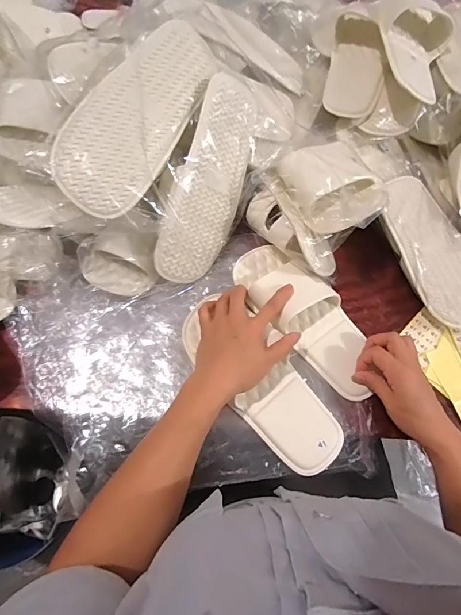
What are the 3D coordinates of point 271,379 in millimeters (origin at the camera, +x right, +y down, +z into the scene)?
(53, 94, 472)

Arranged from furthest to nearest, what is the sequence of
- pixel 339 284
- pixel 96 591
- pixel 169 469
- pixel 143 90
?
1. pixel 339 284
2. pixel 143 90
3. pixel 169 469
4. pixel 96 591

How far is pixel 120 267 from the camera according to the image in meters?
0.50

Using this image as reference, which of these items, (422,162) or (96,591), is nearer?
(96,591)

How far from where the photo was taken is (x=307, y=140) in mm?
549

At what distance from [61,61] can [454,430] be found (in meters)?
0.67

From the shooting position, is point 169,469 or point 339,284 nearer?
point 169,469

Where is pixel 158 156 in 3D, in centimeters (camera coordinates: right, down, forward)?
(-8.7, -18.2, 43.3)

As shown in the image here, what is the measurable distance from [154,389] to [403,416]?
0.31 metres

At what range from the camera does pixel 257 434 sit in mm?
451

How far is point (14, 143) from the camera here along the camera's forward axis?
46.1 centimetres

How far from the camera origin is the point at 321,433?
44.4cm

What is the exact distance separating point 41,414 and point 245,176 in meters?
0.41

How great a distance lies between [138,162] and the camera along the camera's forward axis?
0.42 metres

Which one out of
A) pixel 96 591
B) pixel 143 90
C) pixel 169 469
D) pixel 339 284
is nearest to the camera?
pixel 96 591

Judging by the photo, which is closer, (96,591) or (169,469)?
(96,591)

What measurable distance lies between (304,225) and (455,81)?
0.29m

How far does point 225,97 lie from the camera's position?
463 mm

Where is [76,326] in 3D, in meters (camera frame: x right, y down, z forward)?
(-0.201, 0.025, 0.469)

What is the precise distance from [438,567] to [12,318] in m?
0.49

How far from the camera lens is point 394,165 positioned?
56.5 centimetres

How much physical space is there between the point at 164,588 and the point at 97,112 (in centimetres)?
45.4

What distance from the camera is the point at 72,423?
0.43 metres
